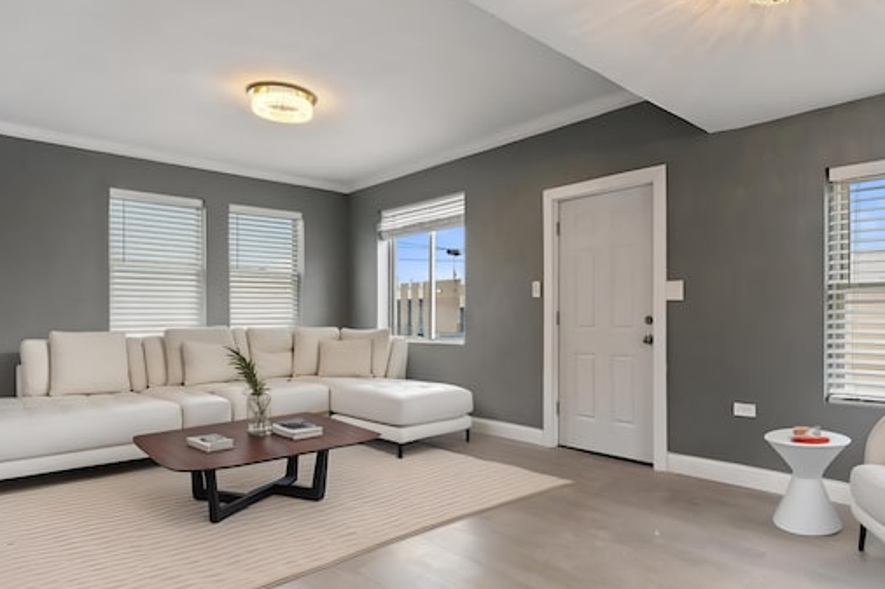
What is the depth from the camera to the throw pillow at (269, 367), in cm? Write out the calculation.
Edges: (251, 357), (292, 357)
True size across the view ≈ 38.5 cm
Apparent size = 292 - 251 = 41 px
Focal length ≈ 560 px
Distance from the camera = focal length × true size / apparent size = 560 × 38.5 / 41 = 525.9 cm
